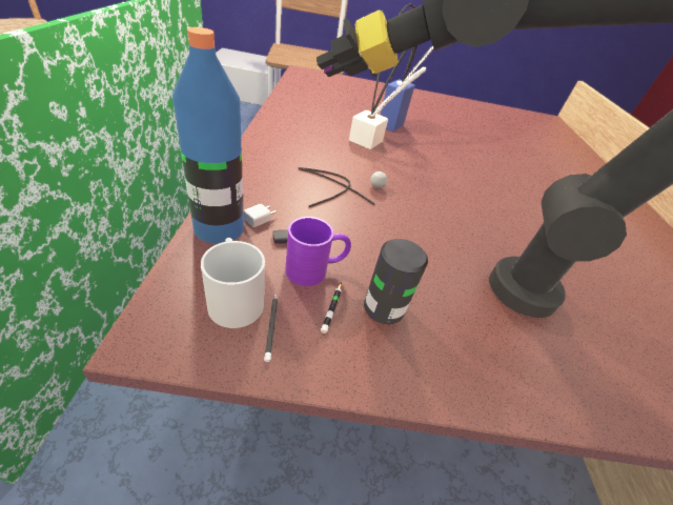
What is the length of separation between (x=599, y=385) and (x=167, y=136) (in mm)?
1359

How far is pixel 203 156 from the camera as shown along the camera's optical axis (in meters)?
0.496

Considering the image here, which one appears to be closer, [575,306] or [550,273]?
[550,273]

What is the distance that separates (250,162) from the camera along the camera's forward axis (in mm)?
820

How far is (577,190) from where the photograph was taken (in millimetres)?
497

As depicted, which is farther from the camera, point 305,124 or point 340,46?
point 305,124

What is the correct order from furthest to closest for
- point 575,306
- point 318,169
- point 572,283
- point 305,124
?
point 305,124, point 318,169, point 572,283, point 575,306

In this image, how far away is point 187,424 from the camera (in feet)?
3.134

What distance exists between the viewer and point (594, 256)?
497 millimetres

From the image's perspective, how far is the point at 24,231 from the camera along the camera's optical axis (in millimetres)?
717

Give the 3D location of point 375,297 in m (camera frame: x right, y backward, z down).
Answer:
(0.057, -0.507, 0.065)

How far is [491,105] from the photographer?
142.6 centimetres

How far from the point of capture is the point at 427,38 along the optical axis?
45.7 cm

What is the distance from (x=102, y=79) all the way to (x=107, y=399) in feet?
2.761

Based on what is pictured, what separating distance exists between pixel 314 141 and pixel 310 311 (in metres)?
0.573

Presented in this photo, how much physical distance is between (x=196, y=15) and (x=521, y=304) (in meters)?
1.450

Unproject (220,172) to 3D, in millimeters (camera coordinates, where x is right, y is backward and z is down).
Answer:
(-172, -518, -119)

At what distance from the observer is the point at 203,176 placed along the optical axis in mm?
517

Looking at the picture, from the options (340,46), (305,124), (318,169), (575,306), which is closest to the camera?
(340,46)

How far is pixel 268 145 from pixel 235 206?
0.371 meters

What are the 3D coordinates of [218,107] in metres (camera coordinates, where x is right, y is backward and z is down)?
(-0.154, -0.458, -0.189)

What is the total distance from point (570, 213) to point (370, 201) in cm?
38.6
